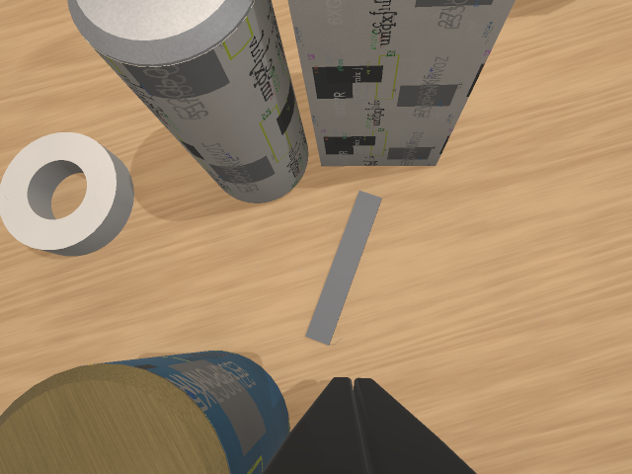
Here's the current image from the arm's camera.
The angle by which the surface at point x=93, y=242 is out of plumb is 0 deg.
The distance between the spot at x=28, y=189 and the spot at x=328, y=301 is 16 cm.
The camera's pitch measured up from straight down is 13 deg.
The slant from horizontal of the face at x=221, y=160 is 90 deg.
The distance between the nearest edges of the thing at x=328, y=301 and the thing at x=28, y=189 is 11 cm.
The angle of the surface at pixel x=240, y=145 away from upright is 0 deg.
